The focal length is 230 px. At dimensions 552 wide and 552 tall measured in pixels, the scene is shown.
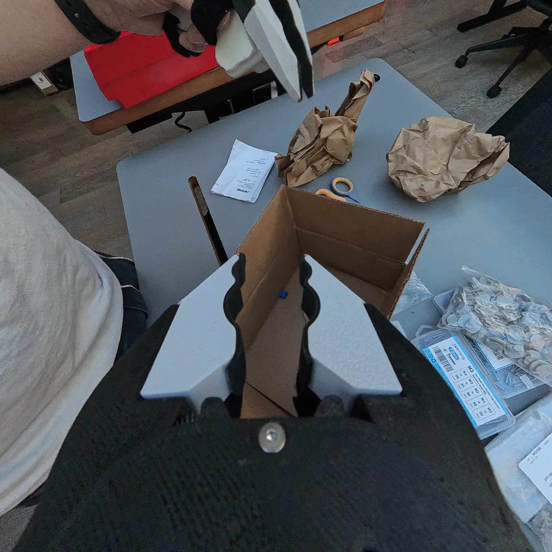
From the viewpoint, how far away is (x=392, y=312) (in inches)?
7.42

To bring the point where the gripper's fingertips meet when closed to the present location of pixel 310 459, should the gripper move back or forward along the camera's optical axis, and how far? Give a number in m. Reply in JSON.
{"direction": "back", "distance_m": 0.106}

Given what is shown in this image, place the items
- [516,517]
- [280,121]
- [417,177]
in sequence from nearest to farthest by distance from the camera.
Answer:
[516,517] < [417,177] < [280,121]

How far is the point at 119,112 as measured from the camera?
19.84 inches

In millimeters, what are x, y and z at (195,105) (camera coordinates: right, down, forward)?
(-201, -428, 580)

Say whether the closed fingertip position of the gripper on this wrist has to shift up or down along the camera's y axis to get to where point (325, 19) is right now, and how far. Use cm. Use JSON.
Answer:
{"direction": "up", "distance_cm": 57.9}

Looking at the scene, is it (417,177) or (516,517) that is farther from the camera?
(417,177)

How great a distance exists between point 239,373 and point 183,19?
30.9 centimetres

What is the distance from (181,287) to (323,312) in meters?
0.396

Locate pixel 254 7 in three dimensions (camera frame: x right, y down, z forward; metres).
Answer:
(-0.015, -0.188, 0.162)

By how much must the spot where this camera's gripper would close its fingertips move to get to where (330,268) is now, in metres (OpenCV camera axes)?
(0.094, 0.001, 0.243)

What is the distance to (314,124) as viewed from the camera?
1.260ft

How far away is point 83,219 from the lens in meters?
1.563

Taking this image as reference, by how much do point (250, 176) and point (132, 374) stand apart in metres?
0.514

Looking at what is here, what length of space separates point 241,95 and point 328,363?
78.1cm

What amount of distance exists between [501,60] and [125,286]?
2774 mm

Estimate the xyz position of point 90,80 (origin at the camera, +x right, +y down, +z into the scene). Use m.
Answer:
(-0.444, -0.466, 0.553)

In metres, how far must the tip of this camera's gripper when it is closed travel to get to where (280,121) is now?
0.563

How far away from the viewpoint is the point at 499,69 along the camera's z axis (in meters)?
1.644

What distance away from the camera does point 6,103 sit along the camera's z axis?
2.262m

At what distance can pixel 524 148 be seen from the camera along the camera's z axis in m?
0.512

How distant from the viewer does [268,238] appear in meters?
0.289

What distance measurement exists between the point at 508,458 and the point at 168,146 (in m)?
0.834

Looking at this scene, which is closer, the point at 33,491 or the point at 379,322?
the point at 379,322

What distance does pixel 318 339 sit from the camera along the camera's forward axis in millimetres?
78

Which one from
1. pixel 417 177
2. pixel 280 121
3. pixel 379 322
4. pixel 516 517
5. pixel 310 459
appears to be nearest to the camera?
pixel 310 459

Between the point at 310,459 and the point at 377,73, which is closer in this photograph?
the point at 310,459
